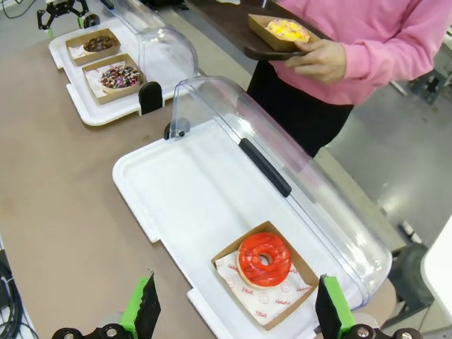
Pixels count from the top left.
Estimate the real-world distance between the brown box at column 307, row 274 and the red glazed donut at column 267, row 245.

0.088 m

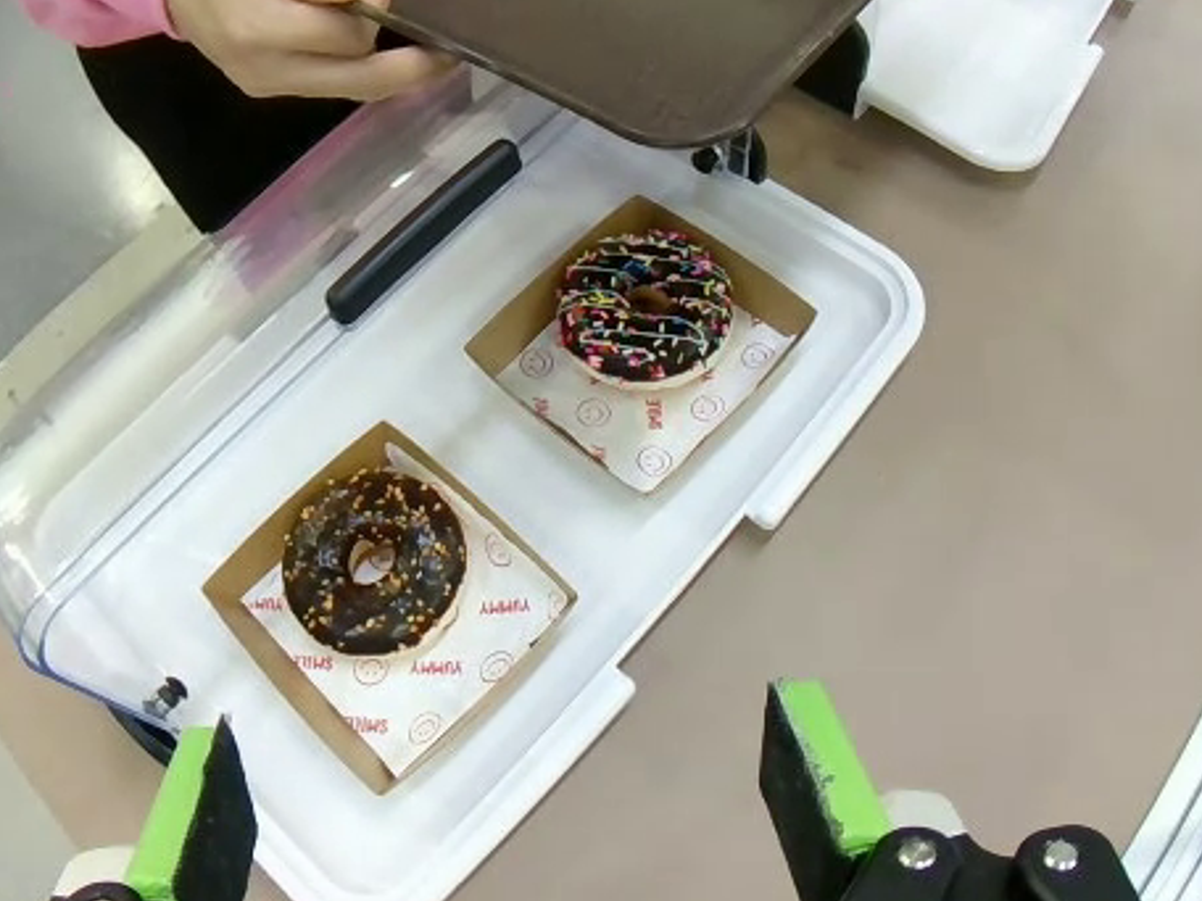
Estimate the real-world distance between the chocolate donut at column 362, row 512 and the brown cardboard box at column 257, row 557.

0.061 m

